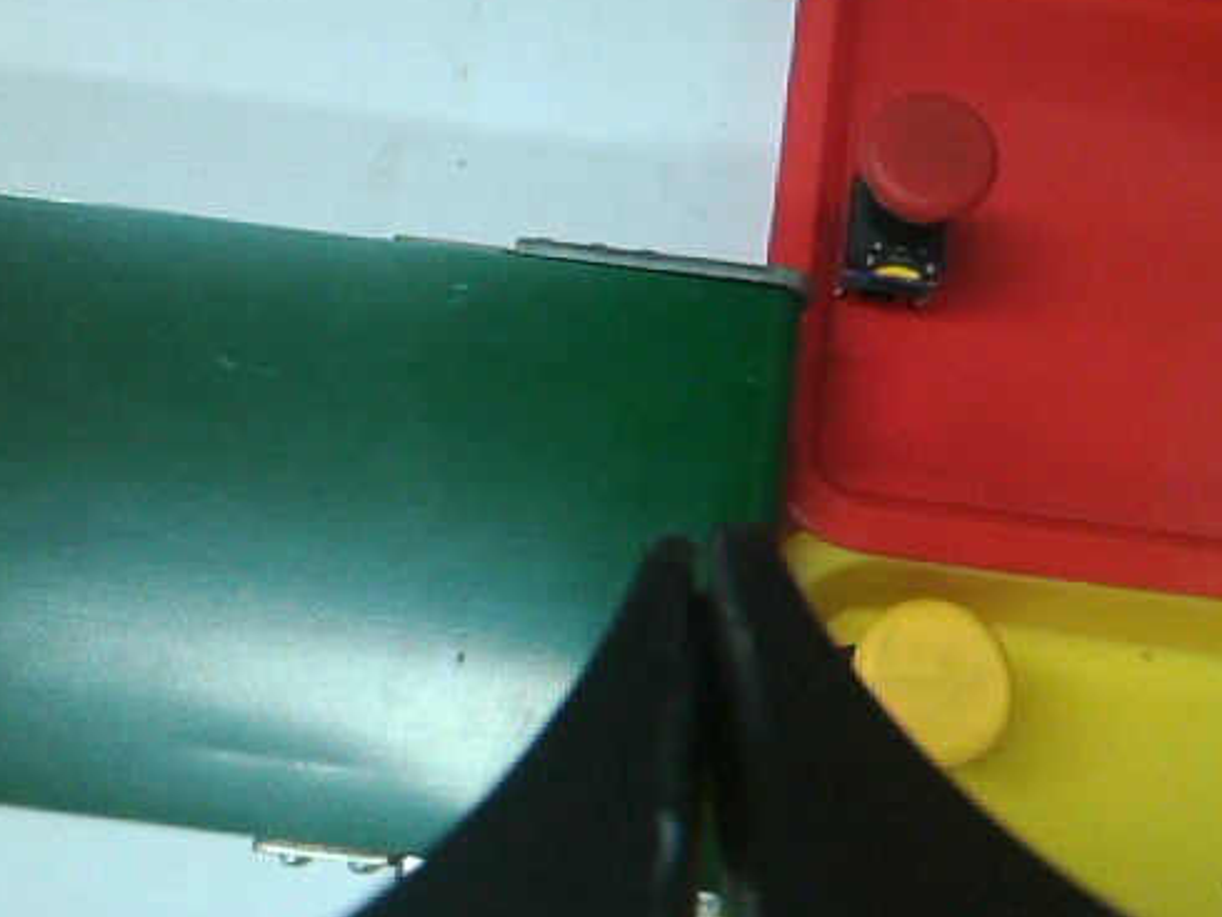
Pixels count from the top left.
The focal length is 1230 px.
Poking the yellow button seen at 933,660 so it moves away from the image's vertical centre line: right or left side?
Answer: left
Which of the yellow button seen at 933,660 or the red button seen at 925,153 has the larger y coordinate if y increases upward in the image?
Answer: the red button
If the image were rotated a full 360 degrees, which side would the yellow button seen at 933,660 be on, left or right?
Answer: right
